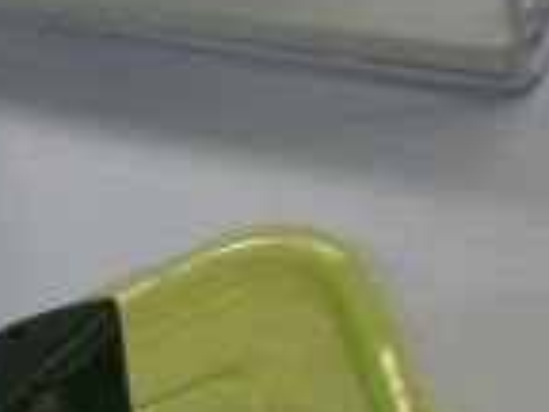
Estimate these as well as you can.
> What distance is the surface at [142, 177] from the camera at?
262 millimeters.
> For this image, is the surface at [173, 234] less than 500 millimeters away from the camera?
Yes.
> Next, the distance between the surface at [173, 234] and the surface at [253, 131].
42 millimeters.
> How far into the scene is the surface at [386, 261], counting from the camera?
205 millimeters.
> How far off is the surface at [238, 74] from the surface at [535, 383]?
154 millimeters.
> Tell me how far it is between the surface at [386, 261] and the surface at [142, 177].
90 millimeters.
> What's the camera depth reading for the surface at [253, 131]?
259 millimeters.
> From the viewpoint of this shot, is the surface at [238, 74] under 530 millimeters away?
Yes.
